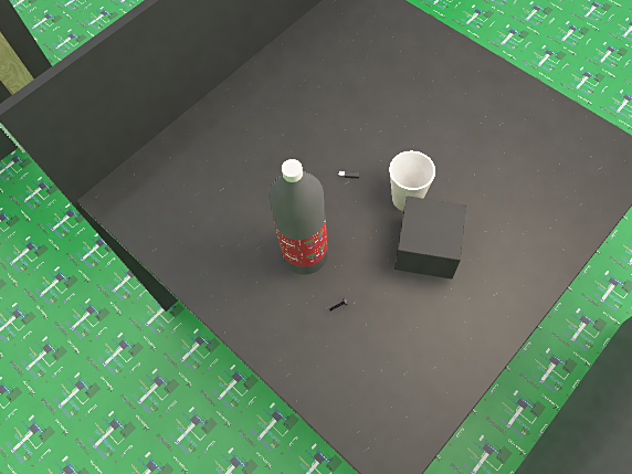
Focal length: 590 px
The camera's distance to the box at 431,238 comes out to 41.1 inches.
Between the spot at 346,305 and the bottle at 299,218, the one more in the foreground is the bottle at 299,218.
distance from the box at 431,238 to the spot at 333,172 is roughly 11.0 inches
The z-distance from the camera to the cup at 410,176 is 45.8 inches.
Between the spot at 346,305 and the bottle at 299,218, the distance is 9.7 inches.
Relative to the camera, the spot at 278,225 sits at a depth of 38.1 inches.
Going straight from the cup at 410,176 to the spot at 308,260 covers 10.9 inches.
